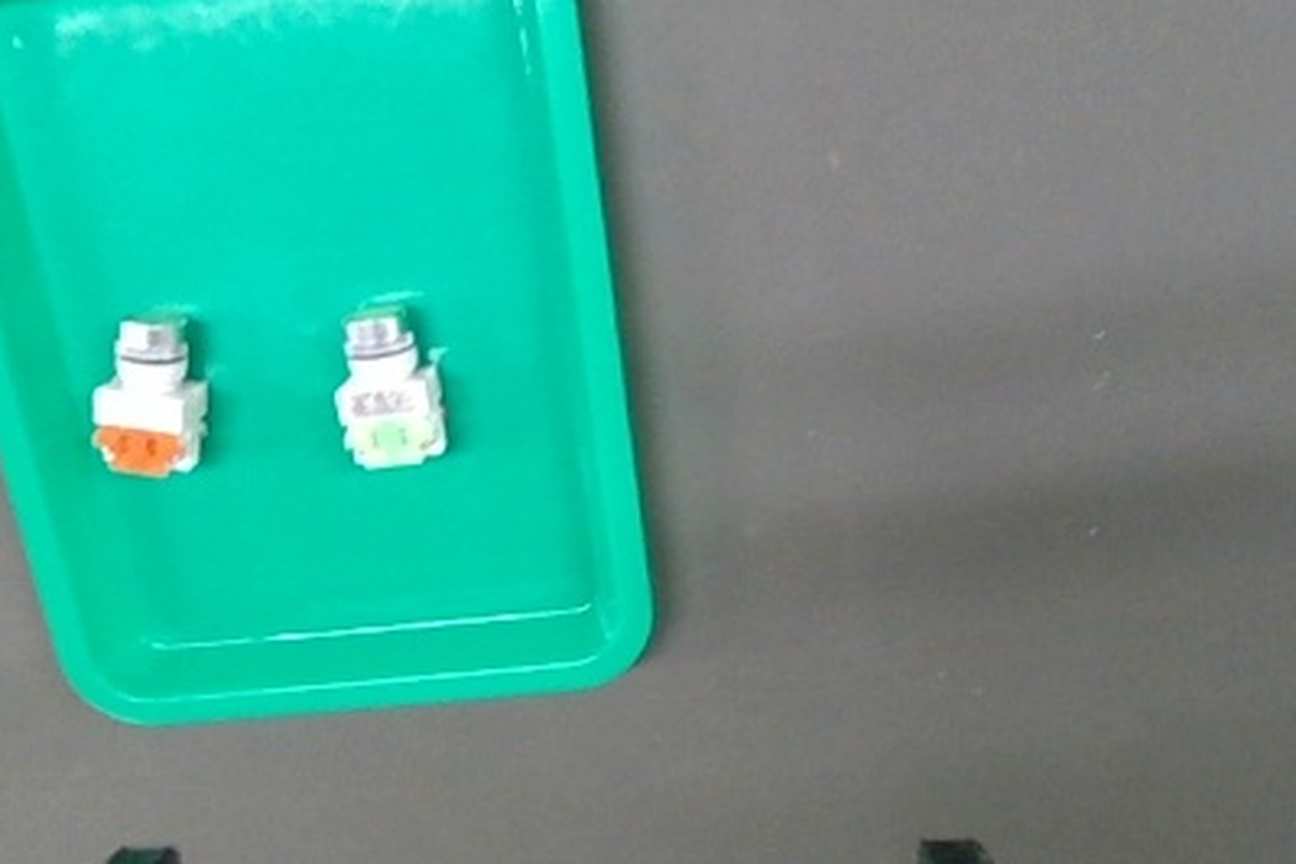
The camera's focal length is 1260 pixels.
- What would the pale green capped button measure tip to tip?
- approx. 6.3 centimeters
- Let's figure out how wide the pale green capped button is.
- approx. 4.3 centimeters
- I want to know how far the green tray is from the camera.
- approx. 50.3 centimeters
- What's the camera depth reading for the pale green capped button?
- approx. 50.9 centimeters
